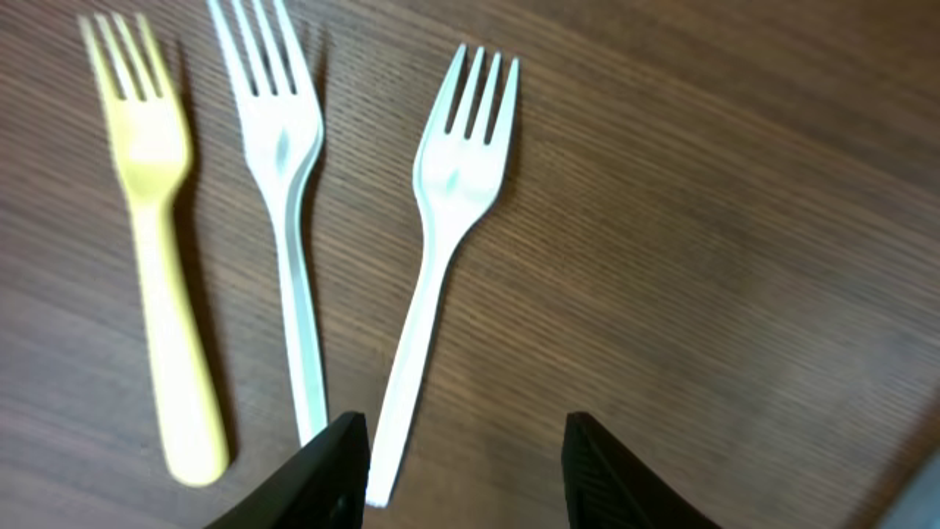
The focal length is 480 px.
### What move do the gripper fingers need, in their own frame, to reach the white fork at (458, 162) (m)?
left 0.003; up 0.036; forward 0.075

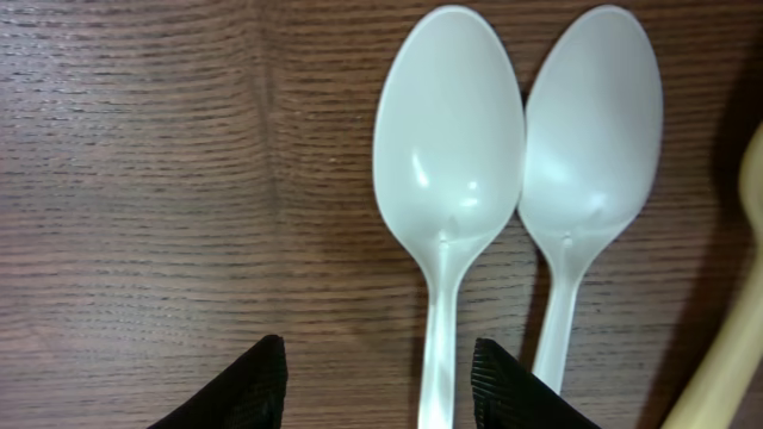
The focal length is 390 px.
### What move do the gripper fingers need, in their own frame, to reach the white spoon at (448, 135) (m)?
right 0.017; up 0.049; forward 0.022

